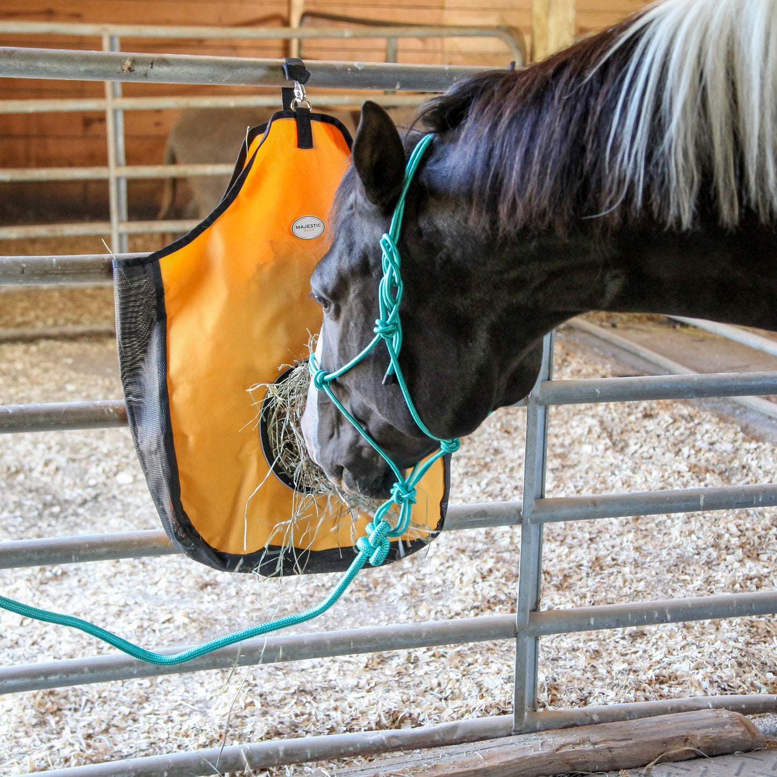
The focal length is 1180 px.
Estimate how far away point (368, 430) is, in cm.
167.0
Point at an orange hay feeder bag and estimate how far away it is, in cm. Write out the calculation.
Pixel: (234, 349)
Edge pixels: (242, 570), (249, 135)
Span in the image = √((249 − 242)² + (570 − 135)²) = 435 px
Actual span ≈ 65.5 cm
Depth = focal length × actual span / span in the image = 1180 × 65.5 / 435 = 177.7 cm
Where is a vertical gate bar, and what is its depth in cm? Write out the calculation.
Pixel: (532, 547)
Edge pixels: (519, 731), (547, 335)
Span in the image = √((547 − 519)² + (731 − 335)²) = 397 px
Actual span ≈ 67.6 cm
Depth = focal length × actual span / span in the image = 1180 × 67.6 / 397 = 200.9 cm
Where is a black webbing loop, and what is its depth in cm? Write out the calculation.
Pixel: (290, 96)
Edge pixels: (291, 57), (305, 148)
Span in the image = √((305 − 291)² + (148 − 57)²) = 92 px
Actual span ≈ 13.9 cm
Depth = focal length × actual span / span in the image = 1180 × 13.9 / 92 = 178.3 cm
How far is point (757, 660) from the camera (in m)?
2.371
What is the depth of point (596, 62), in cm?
142.2
